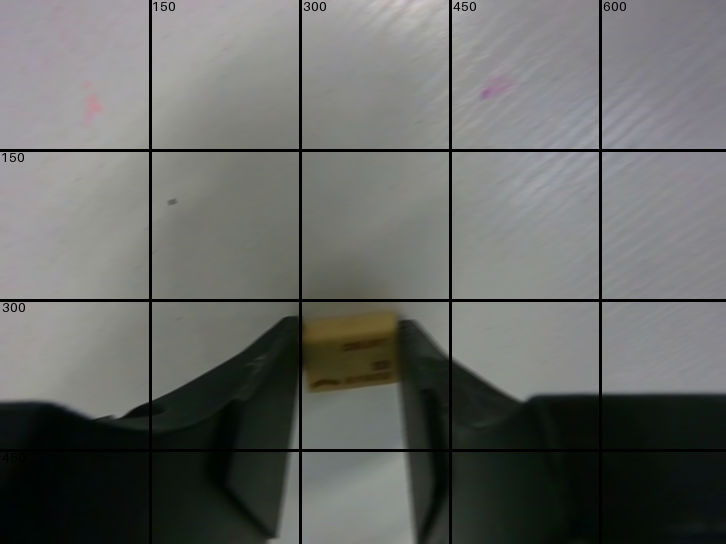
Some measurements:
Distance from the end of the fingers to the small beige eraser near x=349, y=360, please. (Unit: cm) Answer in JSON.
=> {"estimate_cm": 1.2}
